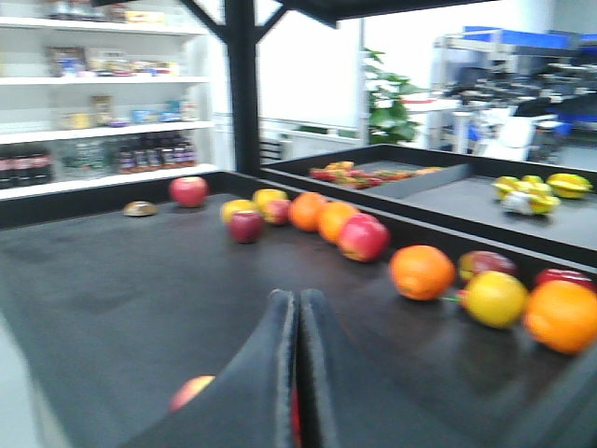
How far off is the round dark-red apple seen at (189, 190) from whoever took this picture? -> The camera is 1.3 m from the round dark-red apple seen at (189, 190).
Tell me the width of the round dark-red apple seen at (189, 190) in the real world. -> Approximately 0.1 m.
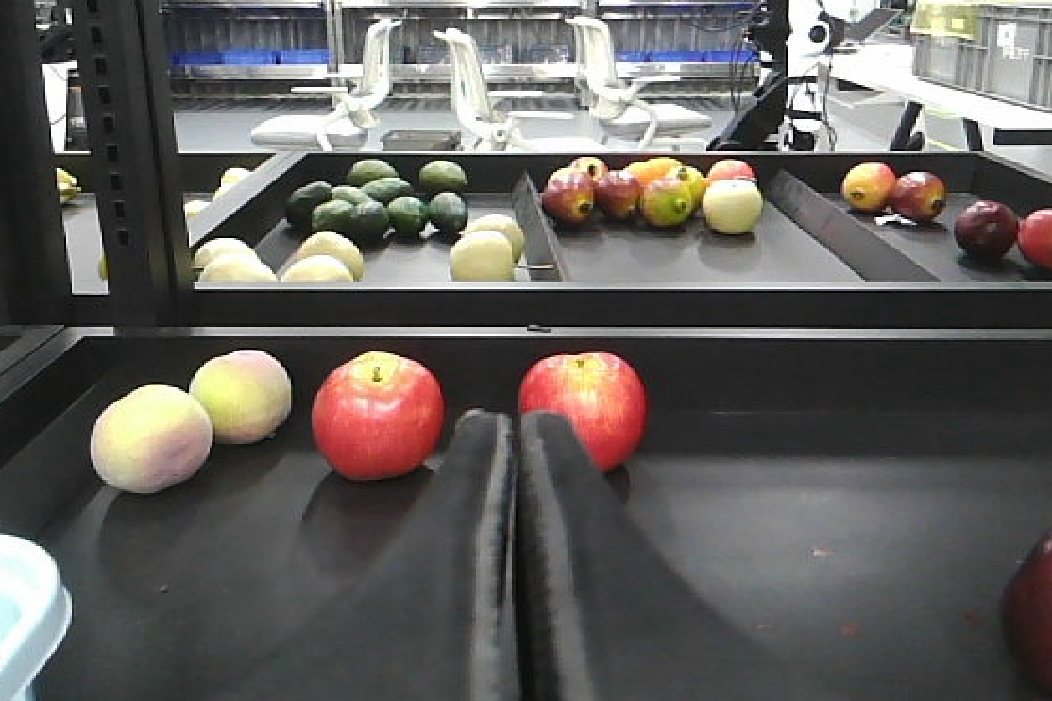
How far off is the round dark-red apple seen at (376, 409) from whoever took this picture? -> The camera is 0.7 m from the round dark-red apple seen at (376, 409).
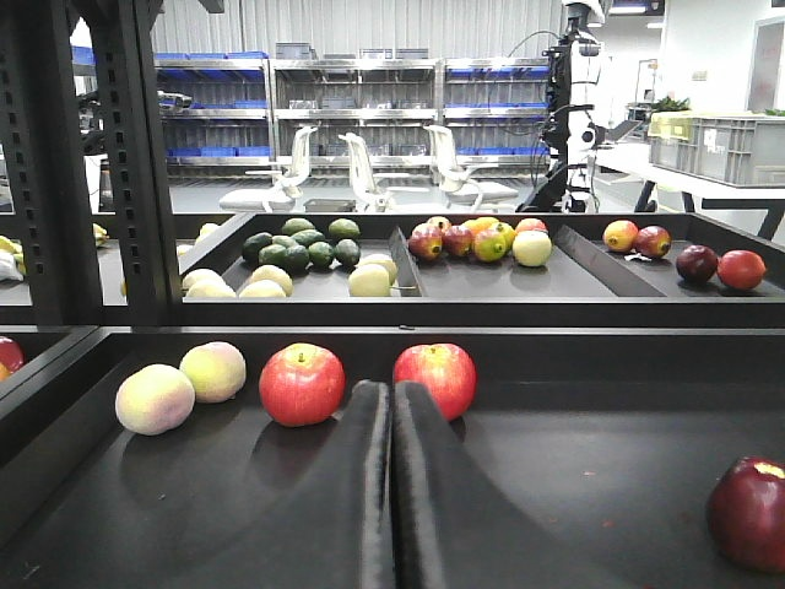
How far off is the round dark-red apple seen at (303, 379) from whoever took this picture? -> The camera is 0.7 m from the round dark-red apple seen at (303, 379).
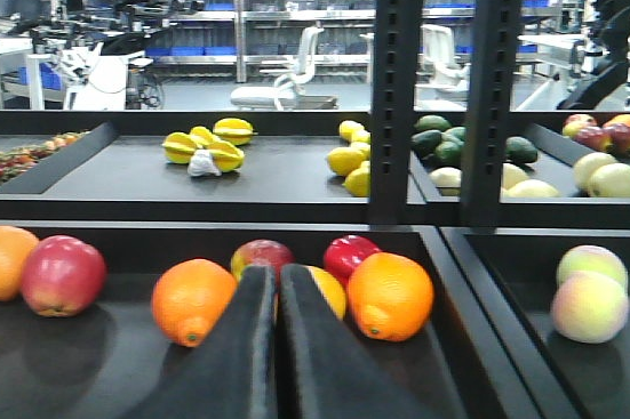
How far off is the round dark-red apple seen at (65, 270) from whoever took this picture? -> The camera is 0.7 m from the round dark-red apple seen at (65, 270).
